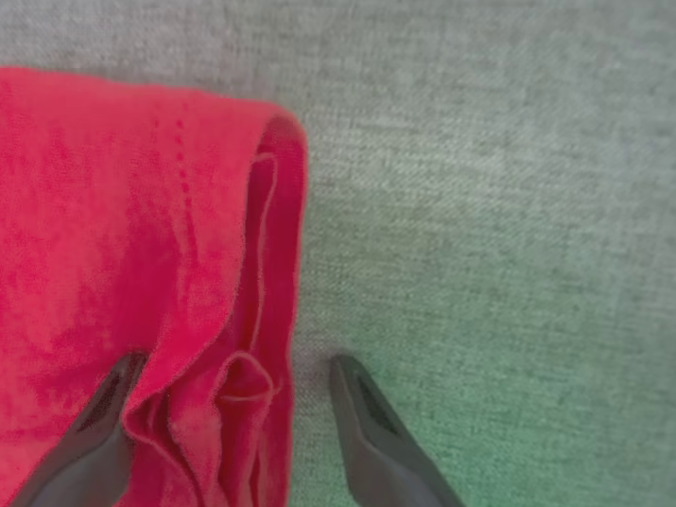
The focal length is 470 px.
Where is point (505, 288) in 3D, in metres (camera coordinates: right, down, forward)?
(0.030, 0.007, 0.093)

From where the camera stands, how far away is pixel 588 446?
0.096 metres

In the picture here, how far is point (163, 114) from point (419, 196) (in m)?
0.047

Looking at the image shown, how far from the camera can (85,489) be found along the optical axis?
0.062m

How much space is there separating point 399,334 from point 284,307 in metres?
0.023

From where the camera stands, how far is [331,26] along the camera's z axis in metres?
0.088

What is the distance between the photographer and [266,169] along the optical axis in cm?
8.2

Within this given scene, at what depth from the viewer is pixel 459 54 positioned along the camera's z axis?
9.0 centimetres

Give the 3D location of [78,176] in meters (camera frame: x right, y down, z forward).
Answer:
(-0.047, -0.014, 0.078)

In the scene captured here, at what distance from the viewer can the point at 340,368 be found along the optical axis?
0.088 m

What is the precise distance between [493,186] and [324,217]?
0.098 feet

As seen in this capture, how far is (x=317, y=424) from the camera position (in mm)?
93

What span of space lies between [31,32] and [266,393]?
8.4 cm

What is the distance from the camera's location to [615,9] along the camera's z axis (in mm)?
91

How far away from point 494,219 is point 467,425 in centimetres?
3.9

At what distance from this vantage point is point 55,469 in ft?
0.200

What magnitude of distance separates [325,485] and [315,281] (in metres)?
0.043

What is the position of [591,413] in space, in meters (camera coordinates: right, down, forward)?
(0.046, 0.030, 0.096)
